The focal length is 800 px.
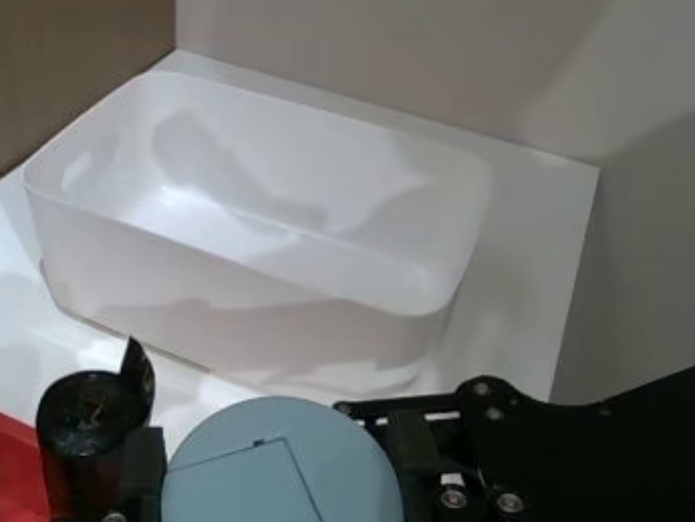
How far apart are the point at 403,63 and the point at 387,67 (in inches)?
0.74

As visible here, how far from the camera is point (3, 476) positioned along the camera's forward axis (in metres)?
0.44

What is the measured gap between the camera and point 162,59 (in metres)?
0.89

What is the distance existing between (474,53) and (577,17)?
0.333 feet

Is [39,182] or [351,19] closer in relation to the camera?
[39,182]

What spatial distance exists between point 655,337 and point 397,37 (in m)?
0.43

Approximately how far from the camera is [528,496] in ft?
0.70

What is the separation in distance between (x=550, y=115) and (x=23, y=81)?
0.51 meters

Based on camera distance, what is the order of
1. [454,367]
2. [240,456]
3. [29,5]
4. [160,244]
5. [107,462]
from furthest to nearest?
[29,5], [454,367], [160,244], [107,462], [240,456]

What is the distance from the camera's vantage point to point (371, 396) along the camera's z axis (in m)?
0.51

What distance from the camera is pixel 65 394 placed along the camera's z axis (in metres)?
0.32

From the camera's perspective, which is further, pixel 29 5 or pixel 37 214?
pixel 29 5

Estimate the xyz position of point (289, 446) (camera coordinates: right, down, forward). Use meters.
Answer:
(-0.013, 0.040, 0.177)

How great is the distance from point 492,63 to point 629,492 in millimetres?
639

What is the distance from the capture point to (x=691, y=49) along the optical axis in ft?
2.38

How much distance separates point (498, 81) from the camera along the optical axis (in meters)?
0.80

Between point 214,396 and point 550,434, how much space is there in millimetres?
345

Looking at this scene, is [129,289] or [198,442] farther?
[129,289]

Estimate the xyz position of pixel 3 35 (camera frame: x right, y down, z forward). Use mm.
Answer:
(-288, -189, 623)

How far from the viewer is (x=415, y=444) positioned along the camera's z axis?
0.18 meters

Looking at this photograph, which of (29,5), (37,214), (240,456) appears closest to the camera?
(240,456)

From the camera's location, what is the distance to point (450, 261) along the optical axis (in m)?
0.63

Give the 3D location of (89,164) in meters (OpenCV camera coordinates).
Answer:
(-0.200, -0.075, 0.595)
